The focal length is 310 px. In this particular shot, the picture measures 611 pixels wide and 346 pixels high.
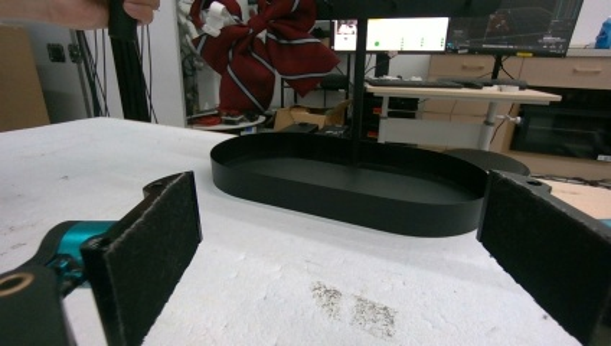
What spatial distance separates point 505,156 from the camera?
1202 millimetres

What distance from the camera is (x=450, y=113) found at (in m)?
2.35

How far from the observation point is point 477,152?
1.24m

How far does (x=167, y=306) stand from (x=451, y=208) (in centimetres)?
20.6

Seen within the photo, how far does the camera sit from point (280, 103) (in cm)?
343.1

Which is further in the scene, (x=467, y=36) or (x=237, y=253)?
(x=467, y=36)

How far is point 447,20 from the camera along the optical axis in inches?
62.32

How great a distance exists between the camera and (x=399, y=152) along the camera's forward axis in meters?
0.39

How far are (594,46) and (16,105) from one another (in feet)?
11.60

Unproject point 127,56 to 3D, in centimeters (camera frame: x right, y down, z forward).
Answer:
(-74.7, -48.7, 130.9)

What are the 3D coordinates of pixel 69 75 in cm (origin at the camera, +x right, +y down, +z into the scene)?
(-141.7, -58.4, 187.2)

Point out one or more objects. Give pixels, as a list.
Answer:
- tray (346, 191)

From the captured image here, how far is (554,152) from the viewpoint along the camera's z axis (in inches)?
86.47

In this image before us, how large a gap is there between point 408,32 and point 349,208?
5.380ft

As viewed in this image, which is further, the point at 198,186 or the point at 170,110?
the point at 170,110

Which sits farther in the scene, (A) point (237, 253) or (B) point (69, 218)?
(B) point (69, 218)

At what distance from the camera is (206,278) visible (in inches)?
7.82

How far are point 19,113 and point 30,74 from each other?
211 mm
